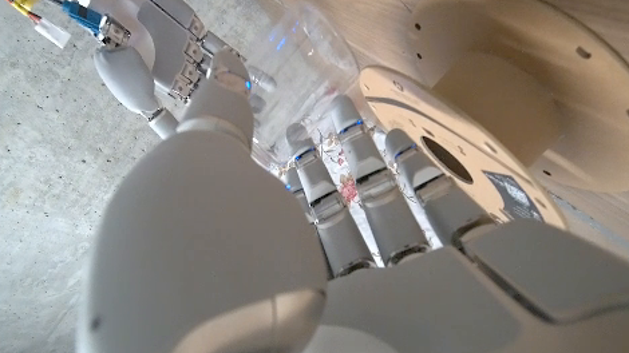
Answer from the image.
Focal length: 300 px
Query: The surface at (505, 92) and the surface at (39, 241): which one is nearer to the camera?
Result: Checking the surface at (505, 92) against the surface at (39, 241), the one with less depth is the surface at (505, 92).
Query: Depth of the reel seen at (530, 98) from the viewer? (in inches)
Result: The distance from the camera to the reel seen at (530, 98) is 8.4 inches.
